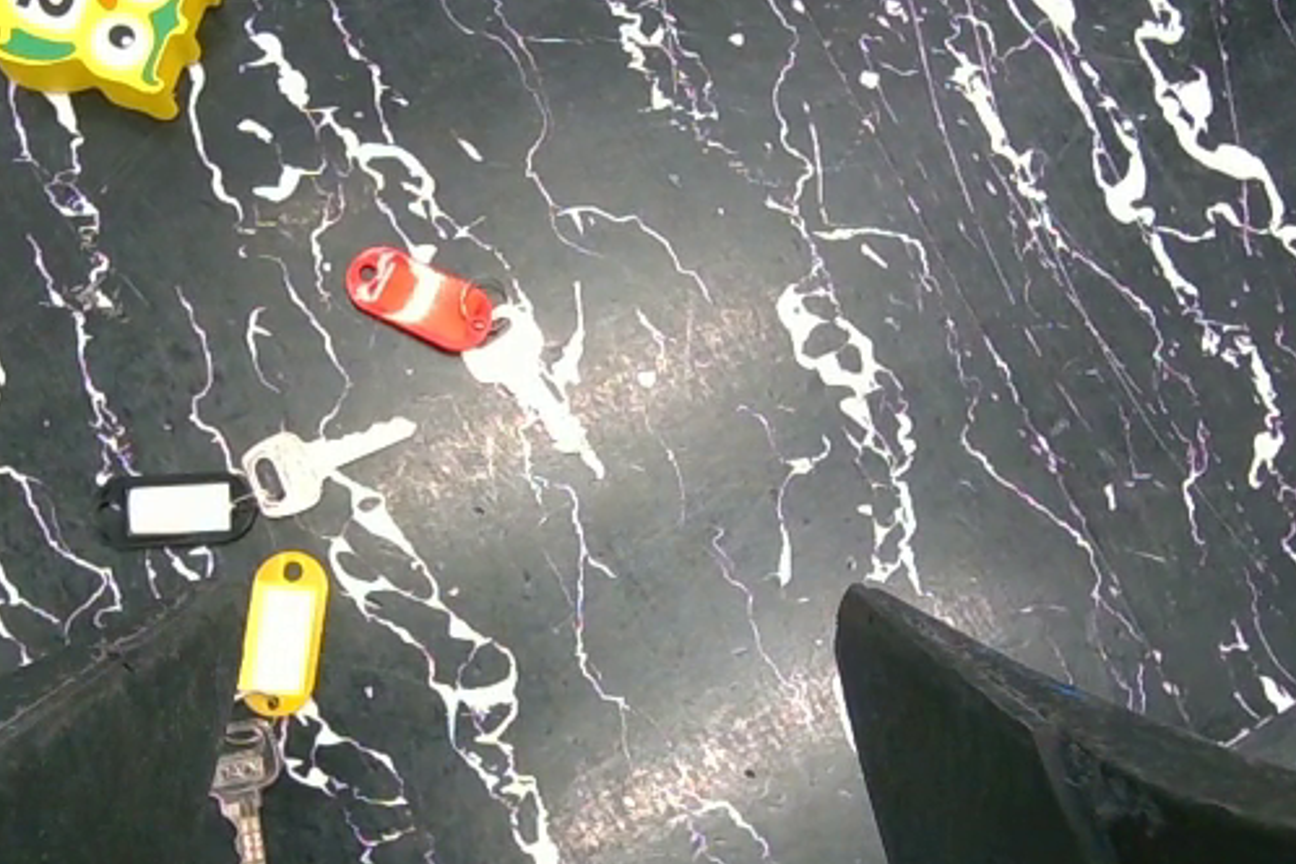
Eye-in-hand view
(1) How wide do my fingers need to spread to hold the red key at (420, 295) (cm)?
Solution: 2.3cm.
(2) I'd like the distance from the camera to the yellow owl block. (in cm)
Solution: 31.0cm.
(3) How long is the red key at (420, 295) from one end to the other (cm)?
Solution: 5.0cm.
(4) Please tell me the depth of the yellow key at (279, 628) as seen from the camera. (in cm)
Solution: 30.5cm.
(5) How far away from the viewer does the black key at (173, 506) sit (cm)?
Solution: 30.7cm.
